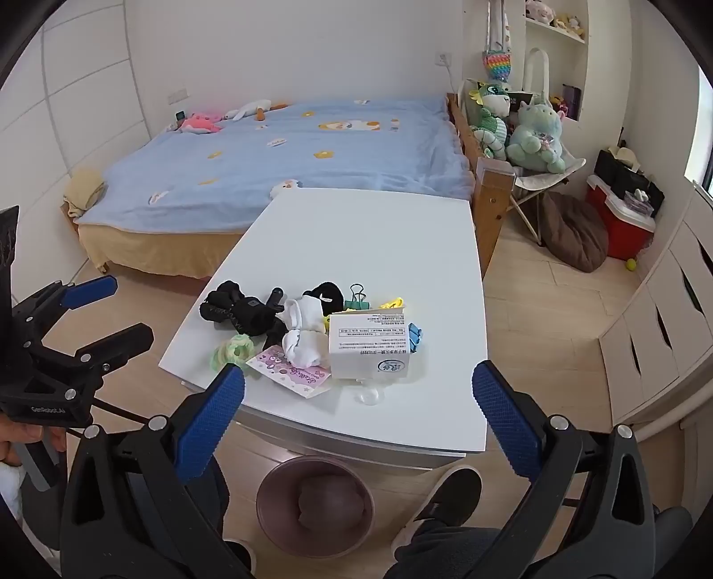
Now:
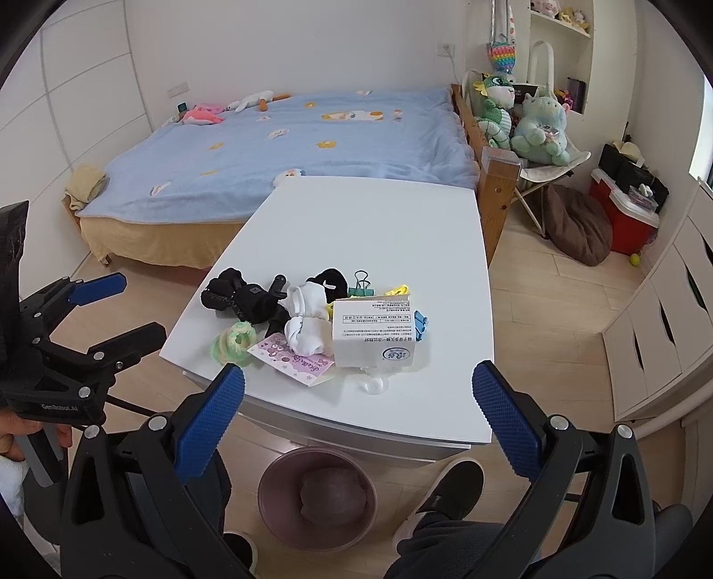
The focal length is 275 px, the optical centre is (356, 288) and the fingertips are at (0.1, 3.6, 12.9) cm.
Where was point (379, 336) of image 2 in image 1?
[374, 348]
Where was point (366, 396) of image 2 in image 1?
[362, 407]
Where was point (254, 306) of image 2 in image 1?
[252, 319]
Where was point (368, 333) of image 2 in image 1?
[364, 346]
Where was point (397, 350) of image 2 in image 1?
[392, 362]
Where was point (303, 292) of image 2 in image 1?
[300, 305]
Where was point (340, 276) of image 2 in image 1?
[336, 290]
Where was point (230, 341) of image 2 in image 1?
[229, 353]
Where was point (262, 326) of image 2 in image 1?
[260, 338]
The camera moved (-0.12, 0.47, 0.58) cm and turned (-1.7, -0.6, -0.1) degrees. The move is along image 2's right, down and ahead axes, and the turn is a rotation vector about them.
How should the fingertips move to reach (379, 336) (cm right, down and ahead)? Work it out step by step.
Match in image 1: (374, 348)
Lens distortion: small
Corrected for the turn = (374, 348) rotated by (1.7, 0.6, 0.1) degrees = (377, 340)
Shift in y = 340 - 336 = 4 px, too small to triangulate
Depth by eye ~ 20.7 cm
Right of the camera = (x - centre x) * depth / focal length = (379 - 356) * 20.7 / 275 = 1.7 cm
Down from the camera = (y - centre y) * depth / focal length = (336 - 288) * 20.7 / 275 = 3.6 cm
From the fingertips = (right, down, depth) - fingertips = (1.7, 3.6, 20.7) - (0.1, 3.6, 12.9) = (1.6, 0.0, 7.8) cm
Between the fingers? no
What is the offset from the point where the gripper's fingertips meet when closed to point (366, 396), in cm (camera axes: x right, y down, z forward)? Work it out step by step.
Match in image 1: (362, 407)
Lens distortion: small
Corrected for the turn = (362, 407) rotated by (1.7, 0.6, 0.1) degrees = (365, 397)
Shift in x = 365 - 366 = -1 px, too small to triangulate
Depth by eye ~ 21.6 cm
Right of the camera ~ 0.8 cm
Down from the camera ~ 9.0 cm
From the fingertips = (right, down, depth) - fingertips = (0.8, 9.0, 21.6) - (0.1, 3.6, 12.9) = (0.7, 5.4, 8.7) cm
Between the fingers? no
